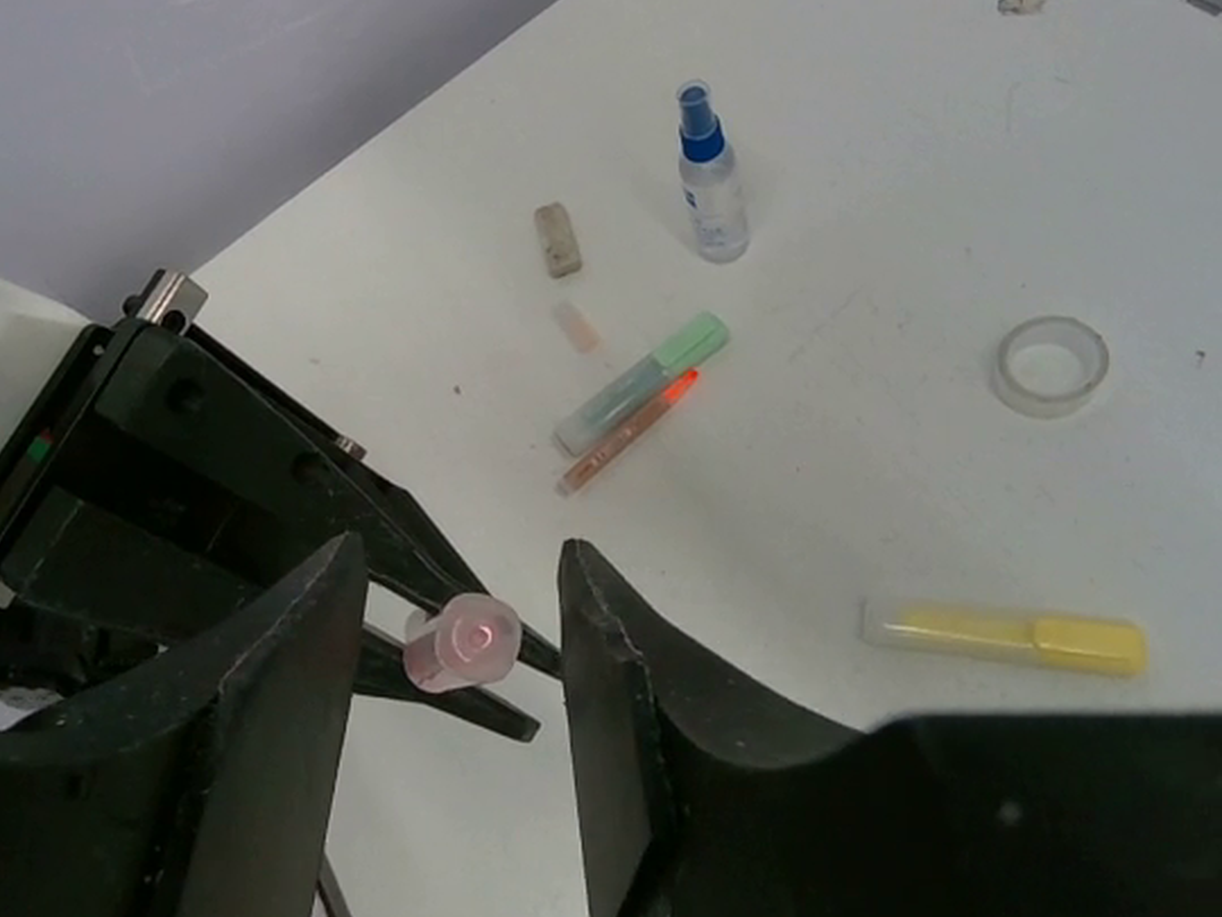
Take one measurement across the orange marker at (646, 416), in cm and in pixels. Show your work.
Real span ≈ 11.0 cm
Opposite edges: (559, 491), (698, 372)
Apparent span = sqrt((698 - 559)^2 + (491 - 372)^2) = 183 px
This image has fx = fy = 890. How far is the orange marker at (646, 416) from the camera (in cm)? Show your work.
Depth = focal length * real span / apparent span = 890 * 11.0 / 183 = 53.5 cm
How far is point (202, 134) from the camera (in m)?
0.688
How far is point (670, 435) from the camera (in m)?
0.525
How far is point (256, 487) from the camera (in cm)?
19.2
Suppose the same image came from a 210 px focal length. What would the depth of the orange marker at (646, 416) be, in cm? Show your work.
Depth = focal length * real span / apparent span = 210 * 11.0 / 183 = 12.6 cm
